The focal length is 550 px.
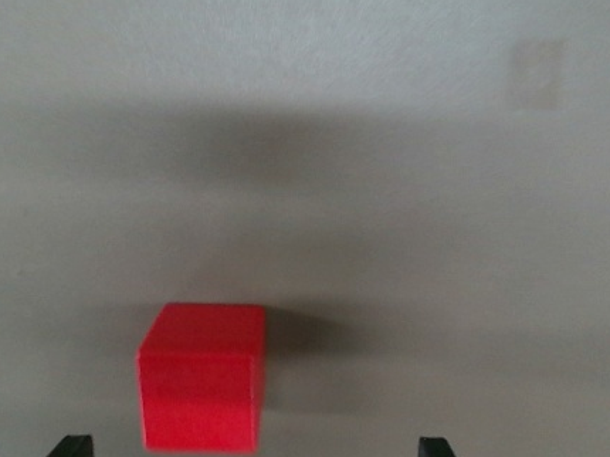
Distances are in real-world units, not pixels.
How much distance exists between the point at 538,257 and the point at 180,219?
0.562ft

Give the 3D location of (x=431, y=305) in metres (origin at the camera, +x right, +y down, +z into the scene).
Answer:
(0.063, 0.038, 0.272)

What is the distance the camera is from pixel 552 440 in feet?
0.97

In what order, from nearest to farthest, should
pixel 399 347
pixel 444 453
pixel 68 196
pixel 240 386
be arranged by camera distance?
pixel 444 453, pixel 240 386, pixel 68 196, pixel 399 347

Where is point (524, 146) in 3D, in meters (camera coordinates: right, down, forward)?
(0.098, -0.037, 0.249)

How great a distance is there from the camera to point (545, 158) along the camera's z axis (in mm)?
251

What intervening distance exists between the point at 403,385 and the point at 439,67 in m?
0.16

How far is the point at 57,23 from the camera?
232 mm

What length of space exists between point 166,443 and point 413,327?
0.13 metres

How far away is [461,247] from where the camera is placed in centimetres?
26.3

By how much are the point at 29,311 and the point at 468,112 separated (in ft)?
0.76

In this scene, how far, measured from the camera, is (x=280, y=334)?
0.28 meters

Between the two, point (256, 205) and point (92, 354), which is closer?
point (256, 205)

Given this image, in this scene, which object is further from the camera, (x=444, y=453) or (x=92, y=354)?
(x=92, y=354)

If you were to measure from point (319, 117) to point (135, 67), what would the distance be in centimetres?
8.3

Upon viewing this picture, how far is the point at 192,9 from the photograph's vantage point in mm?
231

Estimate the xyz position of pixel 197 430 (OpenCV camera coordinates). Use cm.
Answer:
(-4.6, 8.7, 23.4)

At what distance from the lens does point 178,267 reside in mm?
265

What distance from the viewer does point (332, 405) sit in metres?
0.29

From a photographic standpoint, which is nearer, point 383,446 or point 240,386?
point 240,386

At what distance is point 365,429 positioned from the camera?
0.29 meters

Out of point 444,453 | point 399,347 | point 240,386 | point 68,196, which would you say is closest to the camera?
point 444,453

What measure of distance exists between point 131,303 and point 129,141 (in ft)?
0.26
